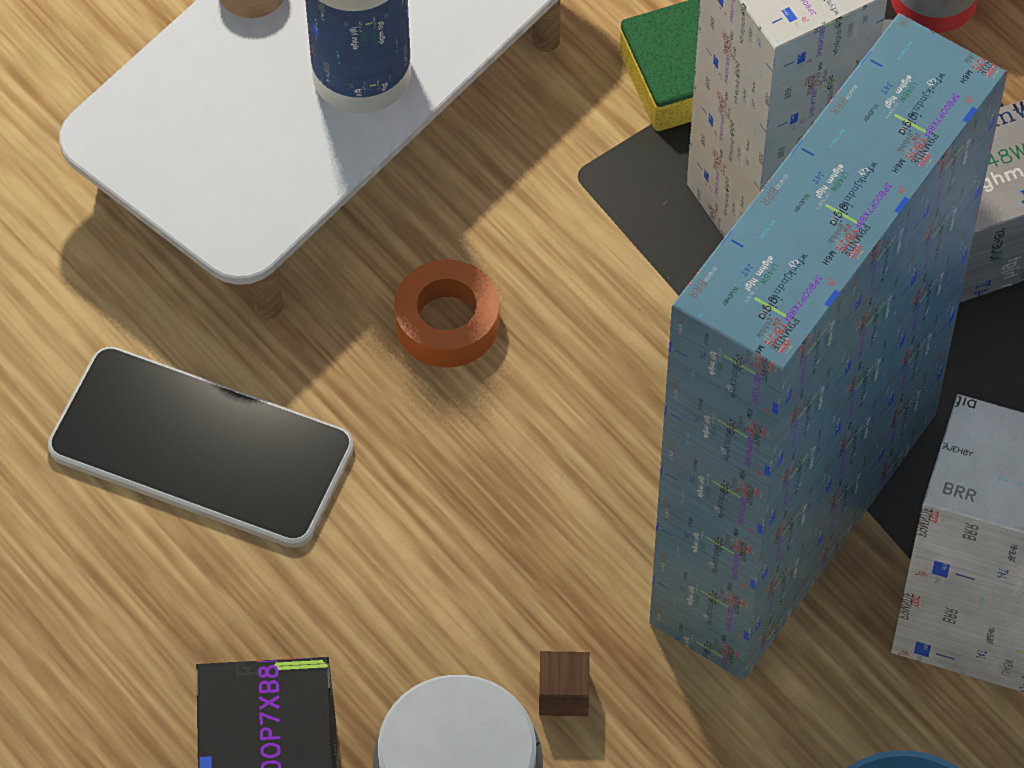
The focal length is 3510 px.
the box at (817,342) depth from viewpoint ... 5 ft
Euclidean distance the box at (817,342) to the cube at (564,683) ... 1 ft
